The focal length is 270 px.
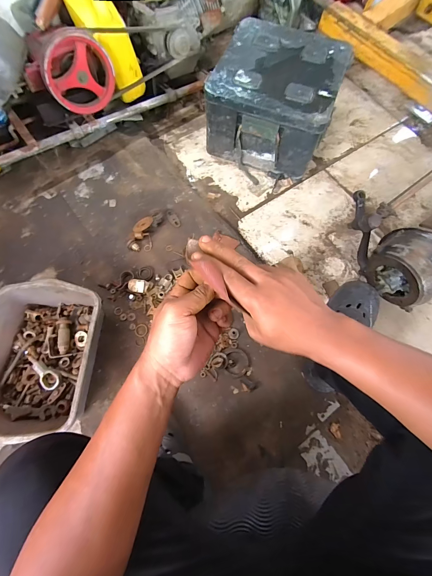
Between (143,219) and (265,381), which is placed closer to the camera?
(265,381)

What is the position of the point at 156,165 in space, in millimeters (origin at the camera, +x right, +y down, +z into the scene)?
(-196, -406, 908)

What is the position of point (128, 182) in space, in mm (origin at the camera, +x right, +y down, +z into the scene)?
(-285, -345, 896)

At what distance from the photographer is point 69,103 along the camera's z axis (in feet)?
2.47

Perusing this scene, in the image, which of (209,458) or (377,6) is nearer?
(209,458)

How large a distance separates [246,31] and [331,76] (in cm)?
29.9

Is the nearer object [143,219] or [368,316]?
[368,316]

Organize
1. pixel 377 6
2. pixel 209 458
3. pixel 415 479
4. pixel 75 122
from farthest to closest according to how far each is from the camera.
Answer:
pixel 377 6, pixel 75 122, pixel 209 458, pixel 415 479

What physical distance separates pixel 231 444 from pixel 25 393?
51.0 cm

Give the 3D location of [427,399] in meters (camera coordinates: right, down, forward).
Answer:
(0.181, 0.095, 0.235)

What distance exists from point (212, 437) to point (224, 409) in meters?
0.07

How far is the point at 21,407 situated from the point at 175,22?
1.12 m

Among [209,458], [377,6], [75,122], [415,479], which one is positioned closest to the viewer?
[415,479]

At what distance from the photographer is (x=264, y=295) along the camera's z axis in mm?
270

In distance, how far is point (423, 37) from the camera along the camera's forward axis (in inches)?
44.99

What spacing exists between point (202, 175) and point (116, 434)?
85.6 centimetres

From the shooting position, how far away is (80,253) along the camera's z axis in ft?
2.67

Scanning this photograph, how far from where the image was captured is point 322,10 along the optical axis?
965 mm

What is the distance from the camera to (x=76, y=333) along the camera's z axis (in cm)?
70.5

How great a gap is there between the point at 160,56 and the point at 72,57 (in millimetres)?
264

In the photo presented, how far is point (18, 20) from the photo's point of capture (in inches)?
27.97

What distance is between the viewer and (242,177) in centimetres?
93.1

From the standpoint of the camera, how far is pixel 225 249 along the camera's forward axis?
11.43 inches
